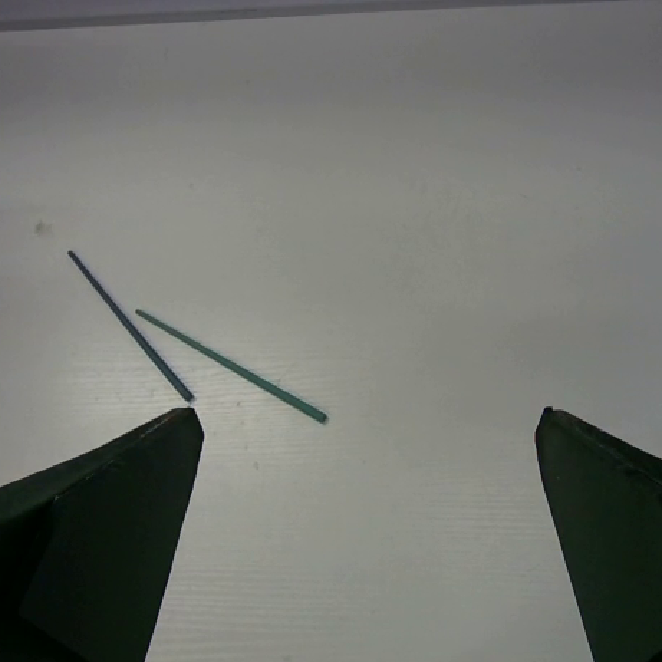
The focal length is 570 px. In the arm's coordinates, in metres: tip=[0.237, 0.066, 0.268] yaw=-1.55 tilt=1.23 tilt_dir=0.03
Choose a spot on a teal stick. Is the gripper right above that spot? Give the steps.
Teal stick: at (231, 368)
Where the gripper would land: (386, 512)
Error right in the image ≈ -0.121 m
Error up in the image ≈ 0.111 m
Image right, in the arm's axes = (cos(yaw), sin(yaw)) = (cos(-1.55), sin(-1.55)) = (0.021, -1.000)
Image up, in the arm's axes = (-sin(yaw), cos(yaw)) = (1.000, 0.021)
Move = error right × image right + error up × image up = -0.121 × (0.021, -1.000) + 0.111 × (1.000, 0.021) = (0.108, 0.123) m
Target = tip + move = (0.237, 0.066) + (0.108, 0.123) = (0.345, 0.189) m
Distance to move = √(0.108² + 0.123²) = 0.164 m
Lined up (within 0.02 m)? 0.164 ≥ 0.02, so no
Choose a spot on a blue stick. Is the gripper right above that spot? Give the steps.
Blue stick: at (129, 326)
Where the gripper would land: (386, 512)
Error right in the image ≈ -0.210 m
Error up in the image ≈ 0.148 m
Image right, in the arm's axes = (cos(yaw), sin(yaw)) = (cos(-1.55), sin(-1.55)) = (0.021, -1.000)
Image up, in the arm's axes = (-sin(yaw), cos(yaw)) = (1.000, 0.021)
Move = error right × image right + error up × image up = -0.210 × (0.021, -1.000) + 0.148 × (1.000, 0.021) = (0.144, 0.213) m
Target = tip + move = (0.237, 0.066) + (0.144, 0.213) = (0.381, 0.279) m
Distance to move = √(0.144² + 0.213²) = 0.257 m
Lined up (within 0.02 m)? 0.257 ≥ 0.02, so no
